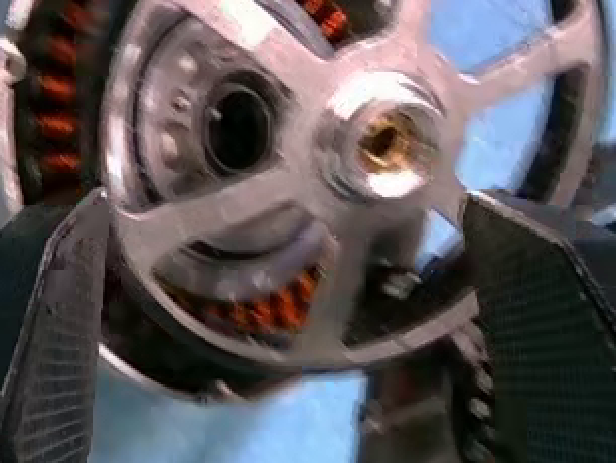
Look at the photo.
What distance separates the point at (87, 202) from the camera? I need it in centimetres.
The depth is 8.9 centimetres.

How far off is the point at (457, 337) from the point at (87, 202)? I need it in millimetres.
The distance is about 59 millimetres.

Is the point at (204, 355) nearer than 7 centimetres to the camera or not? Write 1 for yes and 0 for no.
0

